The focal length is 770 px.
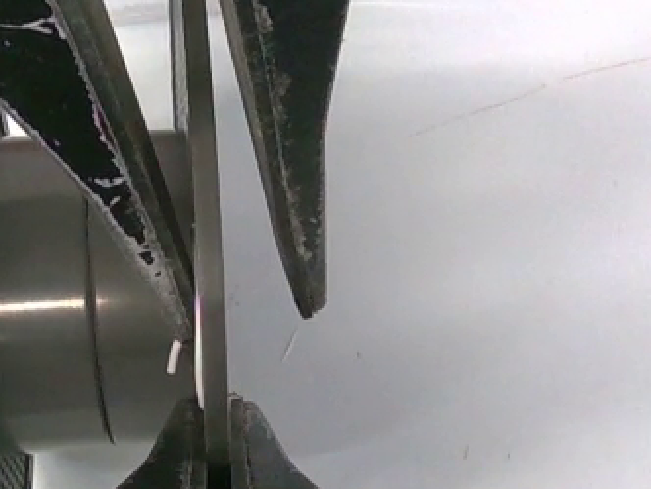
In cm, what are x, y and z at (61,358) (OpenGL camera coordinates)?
(-5.6, -2.4, -15.6)

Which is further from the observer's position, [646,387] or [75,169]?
[646,387]

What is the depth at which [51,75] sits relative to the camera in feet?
0.326

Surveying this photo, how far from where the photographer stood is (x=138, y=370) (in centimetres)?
16.2

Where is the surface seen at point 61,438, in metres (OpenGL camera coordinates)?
(-0.060, -0.043, -0.165)

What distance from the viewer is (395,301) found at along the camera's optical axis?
31.9 cm

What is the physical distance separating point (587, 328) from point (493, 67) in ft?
0.394

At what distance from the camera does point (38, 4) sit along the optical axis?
0.303 ft

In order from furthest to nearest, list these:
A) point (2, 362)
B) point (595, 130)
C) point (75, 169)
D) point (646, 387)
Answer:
point (595, 130)
point (646, 387)
point (2, 362)
point (75, 169)

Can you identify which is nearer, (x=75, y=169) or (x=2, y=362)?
(x=75, y=169)

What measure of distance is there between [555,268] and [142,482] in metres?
0.268

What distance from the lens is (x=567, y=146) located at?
35.3 cm

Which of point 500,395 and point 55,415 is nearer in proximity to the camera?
point 55,415

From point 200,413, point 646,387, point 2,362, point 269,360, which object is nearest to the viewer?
point 200,413

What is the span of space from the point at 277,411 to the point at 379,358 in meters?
0.046

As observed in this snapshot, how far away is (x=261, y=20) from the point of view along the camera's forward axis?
102mm

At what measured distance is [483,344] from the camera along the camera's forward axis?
0.321 m

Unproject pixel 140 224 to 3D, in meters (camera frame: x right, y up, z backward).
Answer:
(-0.030, 0.003, -0.123)

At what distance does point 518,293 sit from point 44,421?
0.221 metres

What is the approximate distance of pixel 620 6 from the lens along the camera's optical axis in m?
0.379

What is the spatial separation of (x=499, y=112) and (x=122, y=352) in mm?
238

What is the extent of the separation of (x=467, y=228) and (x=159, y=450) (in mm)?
241

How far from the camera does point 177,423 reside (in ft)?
0.408
